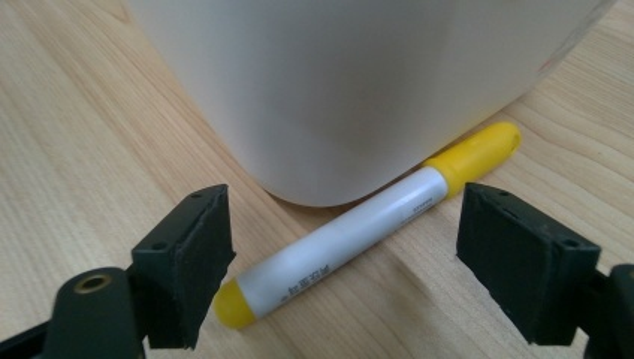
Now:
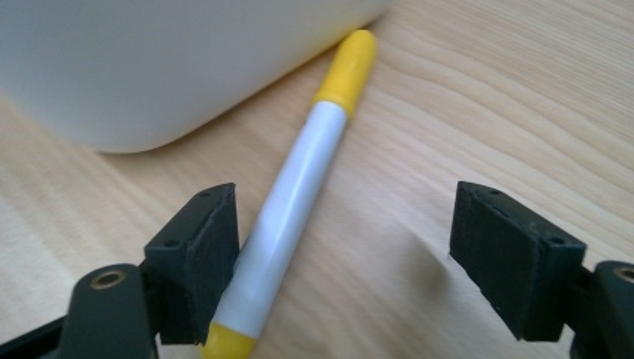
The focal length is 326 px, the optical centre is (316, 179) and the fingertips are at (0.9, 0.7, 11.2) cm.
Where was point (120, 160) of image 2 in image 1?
[295, 210]
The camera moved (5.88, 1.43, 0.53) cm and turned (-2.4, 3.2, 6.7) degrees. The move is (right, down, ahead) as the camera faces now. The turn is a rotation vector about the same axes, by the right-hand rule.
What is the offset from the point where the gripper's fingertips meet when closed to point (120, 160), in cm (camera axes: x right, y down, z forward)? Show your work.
Same point in image 1: (295, 210)
Lens distortion: small
Without the rotation = (295, 210) rotated by (2.4, -3.2, -6.7) degrees = (280, 200)
Disparity in x = 280 - 120 = 160 px
Pixels from centre = 280 - 316 = -36 px
Depth = (focal length × move right - pixels from centre × move ahead) / disparity = (326 × 5.88 - (-36) × 0.53) / 160 = (1916.88 - (-19.08)) / 160 = 1935.96 / 160 = 12.1 cm
Right of the camera = (x - centre x) × depth / focal length = (120 - 316) × 12.1 / 326 = -7.3 cm
Down from the camera = (y - centre y) × depth / focal length = (160 - 179) × 12.1 / 326 = -0.7 cm
From the fingertips = (right, down, depth) - fingertips = (-7.3, -0.7, 12.1) - (0.9, 0.7, 11.2) = (-8.2, -1.4, 0.9) cm
Between the fingers? no
